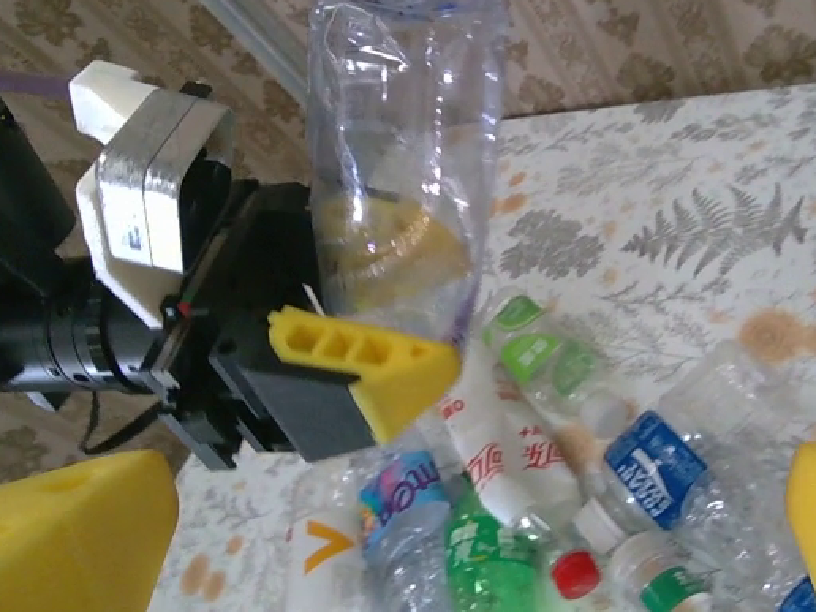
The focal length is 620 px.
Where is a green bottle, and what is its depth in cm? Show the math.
Position in the image: (489, 562)
Endpoints: (446, 553), (532, 553)
Apparent size = 532 - 446 = 86 px
Real size: about 5.8 cm
Distance from the camera = focal length * real size / apparent size = 620 * 5.8 / 86 = 41.8 cm
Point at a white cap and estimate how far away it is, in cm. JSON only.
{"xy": [593, 522], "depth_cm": 39.4}
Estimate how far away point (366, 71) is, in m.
0.181
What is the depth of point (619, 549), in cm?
37.9
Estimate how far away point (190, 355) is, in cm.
20.7
